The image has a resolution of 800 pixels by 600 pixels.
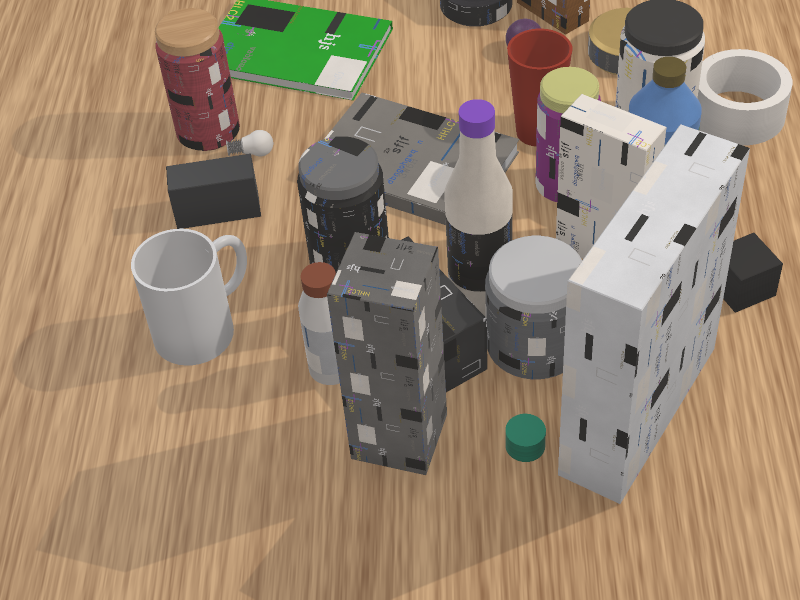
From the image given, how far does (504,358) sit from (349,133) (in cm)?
35.0

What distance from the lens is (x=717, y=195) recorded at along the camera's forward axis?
1.032 meters

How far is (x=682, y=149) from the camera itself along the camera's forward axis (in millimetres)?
1067

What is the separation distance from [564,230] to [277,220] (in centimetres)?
29.3

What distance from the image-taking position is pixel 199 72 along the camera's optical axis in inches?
54.51

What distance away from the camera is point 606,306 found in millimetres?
979

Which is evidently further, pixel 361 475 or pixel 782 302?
pixel 782 302

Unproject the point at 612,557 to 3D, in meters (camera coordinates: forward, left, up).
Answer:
(1.112, -0.173, -0.209)

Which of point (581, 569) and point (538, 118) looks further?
point (538, 118)

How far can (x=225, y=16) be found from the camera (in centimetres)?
162.6

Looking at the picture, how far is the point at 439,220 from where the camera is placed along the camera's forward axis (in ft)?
4.507

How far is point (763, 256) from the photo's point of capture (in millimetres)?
1260

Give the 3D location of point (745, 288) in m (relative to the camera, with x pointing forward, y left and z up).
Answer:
(1.254, -0.316, 0.011)

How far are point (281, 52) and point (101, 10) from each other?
253mm

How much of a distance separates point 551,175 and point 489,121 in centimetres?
23.9

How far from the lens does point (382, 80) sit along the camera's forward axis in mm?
1531

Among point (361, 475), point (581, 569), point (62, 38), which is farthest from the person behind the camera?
point (62, 38)
